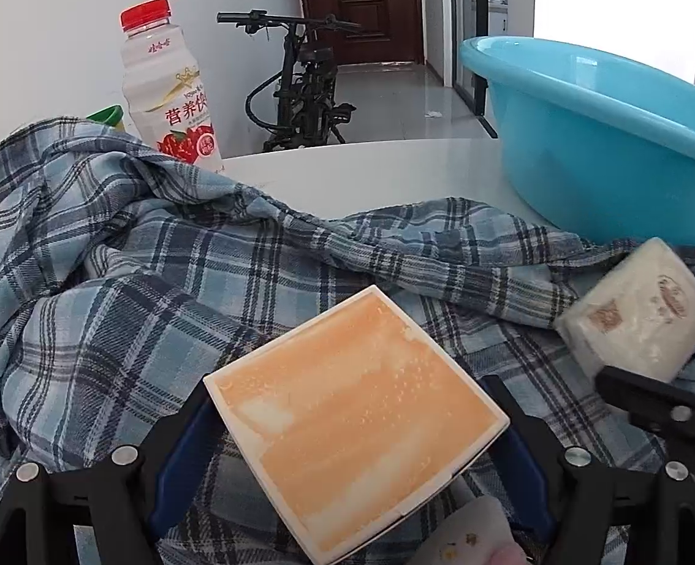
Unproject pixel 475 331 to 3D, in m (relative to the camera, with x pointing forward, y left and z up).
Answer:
(0.196, -0.069, -0.027)

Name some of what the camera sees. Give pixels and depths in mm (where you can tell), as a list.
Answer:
- orange-topped box [354,425]: 84 mm
- bicycle [302,85]
- red-capped drink bottle [167,91]: 230 mm
- plaid shirt [63,306]: 130 mm
- white table [382,171]: 336 mm

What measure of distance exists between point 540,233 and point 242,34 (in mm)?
1957

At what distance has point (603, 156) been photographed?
0.168 metres

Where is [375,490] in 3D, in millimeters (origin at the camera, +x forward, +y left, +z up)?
(74, -6, -46)

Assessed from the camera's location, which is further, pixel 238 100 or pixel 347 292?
pixel 238 100

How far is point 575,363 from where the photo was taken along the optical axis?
6.80 inches

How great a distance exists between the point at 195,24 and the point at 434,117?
66.64 inches

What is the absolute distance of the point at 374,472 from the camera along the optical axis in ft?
0.251

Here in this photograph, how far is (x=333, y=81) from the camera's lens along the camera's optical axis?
1757mm

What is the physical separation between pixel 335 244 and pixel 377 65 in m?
4.000

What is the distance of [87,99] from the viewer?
0.627m

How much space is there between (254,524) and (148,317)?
0.305 feet

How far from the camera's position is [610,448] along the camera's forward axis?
0.445 feet

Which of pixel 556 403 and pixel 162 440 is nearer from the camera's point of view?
pixel 162 440

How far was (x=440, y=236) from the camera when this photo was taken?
217mm

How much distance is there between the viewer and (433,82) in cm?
293.7

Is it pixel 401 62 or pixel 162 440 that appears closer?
pixel 162 440
